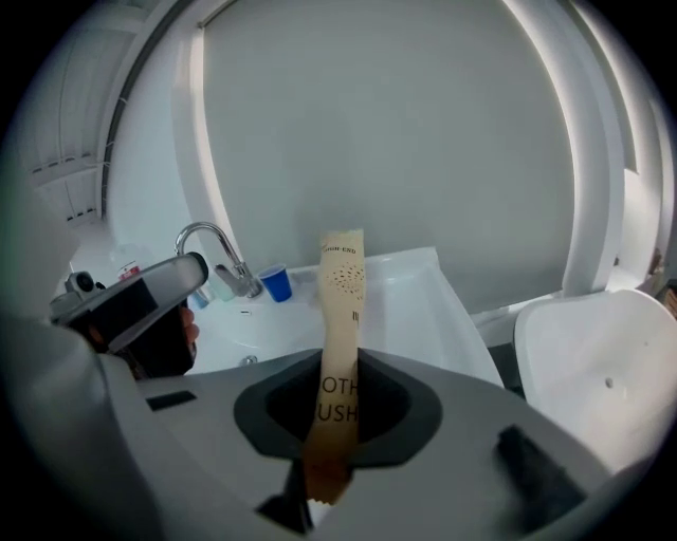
1. In the actual world, the packet located at (341, 296) is how far from the point at (472, 163)?
Roughly 60.2 centimeters.
2. What's the 3D distance the point at (277, 202) to the point at (309, 126)?
Roughly 29.6 centimeters.
3. For my depth test, please say which of the point at (409, 264) and the packet located at (341, 296) is the farther object.
The point at (409, 264).
4. Depth-wise, how much farther is the point at (212, 240) than the point at (309, 126)?
Roughly 15.5 centimeters.
